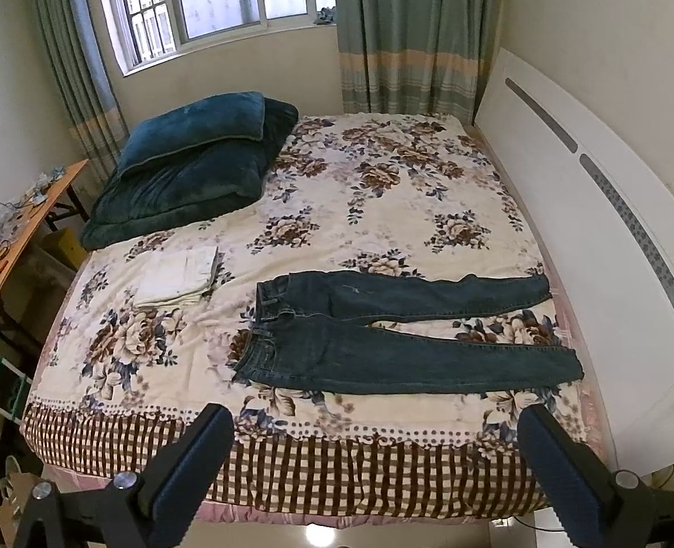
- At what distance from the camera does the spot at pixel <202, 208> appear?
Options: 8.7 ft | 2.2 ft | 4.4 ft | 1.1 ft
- 4.4 ft
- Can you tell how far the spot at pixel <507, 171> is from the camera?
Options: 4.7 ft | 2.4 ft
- 4.7 ft
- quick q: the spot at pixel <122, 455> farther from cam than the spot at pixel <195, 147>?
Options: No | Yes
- No
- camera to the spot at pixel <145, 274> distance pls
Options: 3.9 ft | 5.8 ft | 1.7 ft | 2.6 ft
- 3.9 ft
